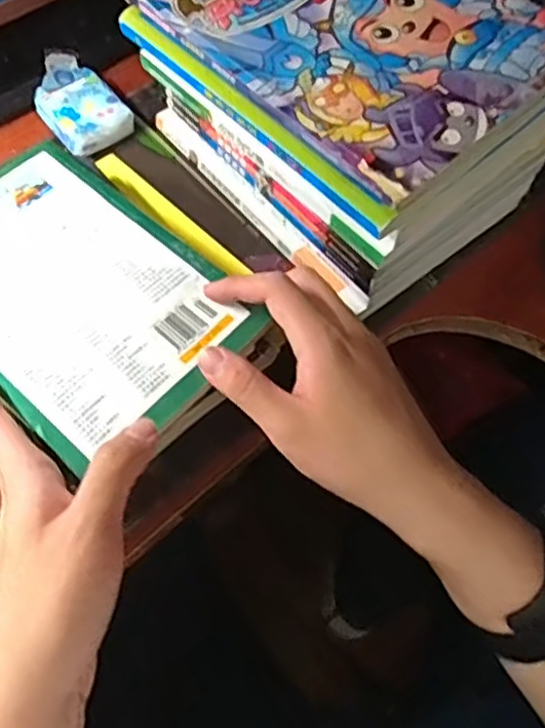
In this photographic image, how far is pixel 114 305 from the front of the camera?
40.5cm

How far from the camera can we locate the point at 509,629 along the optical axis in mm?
382

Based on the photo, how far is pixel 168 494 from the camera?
0.418 m

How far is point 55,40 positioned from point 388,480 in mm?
463

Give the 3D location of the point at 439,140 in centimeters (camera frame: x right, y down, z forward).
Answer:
(8.9, -12.0, 36.7)

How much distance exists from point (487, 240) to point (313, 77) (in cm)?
21.0

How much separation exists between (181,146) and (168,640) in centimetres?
38.0

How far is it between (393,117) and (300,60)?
0.068m

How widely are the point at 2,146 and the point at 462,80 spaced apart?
364mm

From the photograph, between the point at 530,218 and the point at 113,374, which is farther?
the point at 530,218

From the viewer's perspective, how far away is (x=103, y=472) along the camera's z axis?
0.993ft

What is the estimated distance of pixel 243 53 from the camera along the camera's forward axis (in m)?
0.393

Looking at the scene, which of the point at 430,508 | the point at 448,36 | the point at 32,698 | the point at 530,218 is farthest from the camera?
the point at 530,218

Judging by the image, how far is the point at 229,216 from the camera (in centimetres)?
51.7

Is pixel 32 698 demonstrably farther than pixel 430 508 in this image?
No

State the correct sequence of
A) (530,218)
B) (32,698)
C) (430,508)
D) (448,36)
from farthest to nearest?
(530,218), (448,36), (430,508), (32,698)

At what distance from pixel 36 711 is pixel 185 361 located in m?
0.184

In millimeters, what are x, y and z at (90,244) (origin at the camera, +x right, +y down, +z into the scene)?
(-116, -76, 426)

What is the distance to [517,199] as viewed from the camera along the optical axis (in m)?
0.519

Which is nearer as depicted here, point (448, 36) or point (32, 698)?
point (32, 698)

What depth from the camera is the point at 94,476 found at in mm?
301

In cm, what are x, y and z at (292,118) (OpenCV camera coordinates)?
(1.1, -13.5, 37.1)

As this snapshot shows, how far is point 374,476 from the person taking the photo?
1.187 feet
